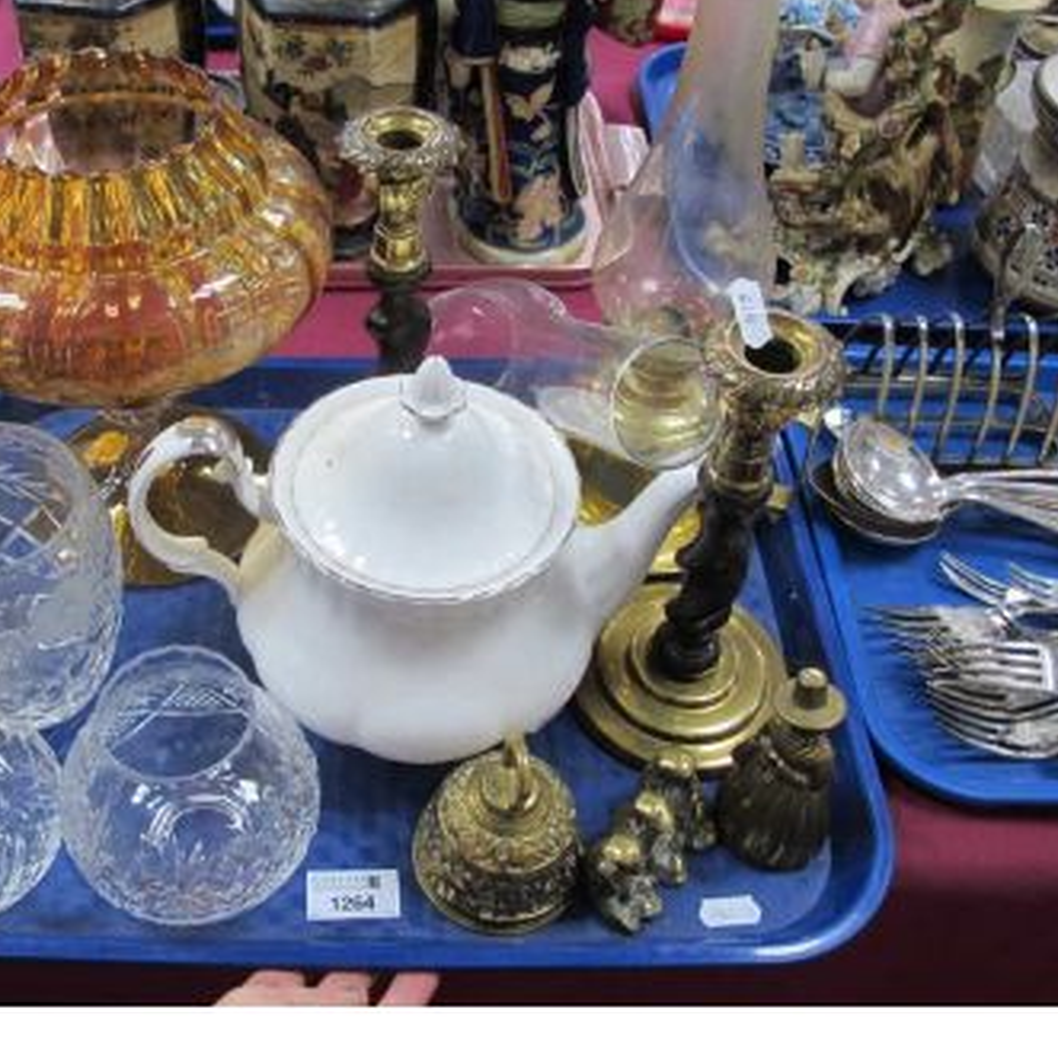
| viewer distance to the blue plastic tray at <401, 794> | 95.8 centimeters. |
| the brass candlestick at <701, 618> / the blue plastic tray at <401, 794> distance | 15.8 centimeters. |
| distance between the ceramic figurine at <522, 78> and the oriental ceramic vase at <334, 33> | 11.0 centimeters. |
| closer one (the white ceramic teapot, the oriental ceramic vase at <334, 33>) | The white ceramic teapot. |
